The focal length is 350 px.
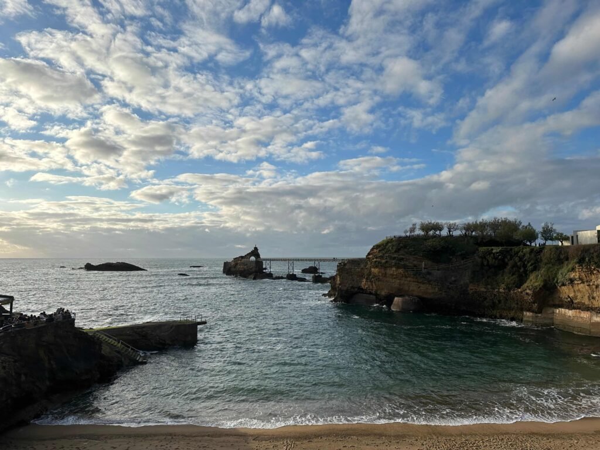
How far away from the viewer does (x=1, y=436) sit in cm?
1772

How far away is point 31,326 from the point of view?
23172 millimetres

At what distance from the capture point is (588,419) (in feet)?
61.8

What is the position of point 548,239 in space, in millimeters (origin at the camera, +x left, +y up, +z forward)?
(-45126, -2604, 63156)

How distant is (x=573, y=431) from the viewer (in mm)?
17750

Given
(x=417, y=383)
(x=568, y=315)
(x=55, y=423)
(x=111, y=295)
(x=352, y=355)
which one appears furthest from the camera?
(x=111, y=295)

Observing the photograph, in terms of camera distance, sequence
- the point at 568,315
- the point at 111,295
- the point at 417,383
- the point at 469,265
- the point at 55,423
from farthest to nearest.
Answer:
the point at 111,295 → the point at 469,265 → the point at 568,315 → the point at 417,383 → the point at 55,423

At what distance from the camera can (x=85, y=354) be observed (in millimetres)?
25812

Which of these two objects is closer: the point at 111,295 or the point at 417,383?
the point at 417,383

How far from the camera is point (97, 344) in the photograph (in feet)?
88.6

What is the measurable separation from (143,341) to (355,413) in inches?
900

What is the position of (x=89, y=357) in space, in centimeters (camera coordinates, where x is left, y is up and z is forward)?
(1566, -986, 2588)

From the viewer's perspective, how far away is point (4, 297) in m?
28.5

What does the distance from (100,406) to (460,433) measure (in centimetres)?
2081

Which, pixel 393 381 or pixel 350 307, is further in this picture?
pixel 350 307

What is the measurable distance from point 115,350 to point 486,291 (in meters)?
49.5

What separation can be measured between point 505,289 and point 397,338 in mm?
23107

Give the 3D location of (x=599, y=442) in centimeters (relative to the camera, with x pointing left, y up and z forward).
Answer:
(-1429, -1035, 1659)

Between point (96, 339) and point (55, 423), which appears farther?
point (96, 339)

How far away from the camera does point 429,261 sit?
5953 cm

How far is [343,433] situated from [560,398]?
14617 mm

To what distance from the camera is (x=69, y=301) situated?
219 ft

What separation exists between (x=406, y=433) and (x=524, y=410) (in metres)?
7.85
